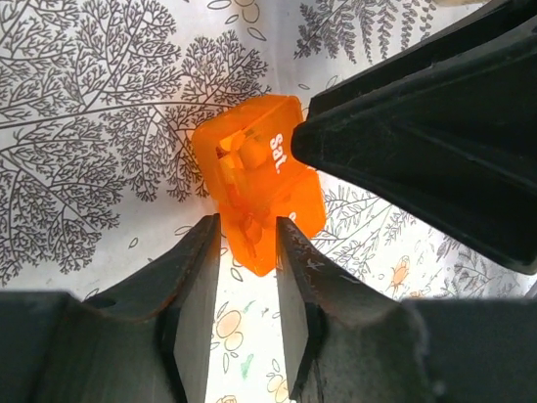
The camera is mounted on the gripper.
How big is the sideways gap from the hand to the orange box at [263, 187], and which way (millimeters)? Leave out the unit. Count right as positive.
6
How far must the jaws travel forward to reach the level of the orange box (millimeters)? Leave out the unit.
7
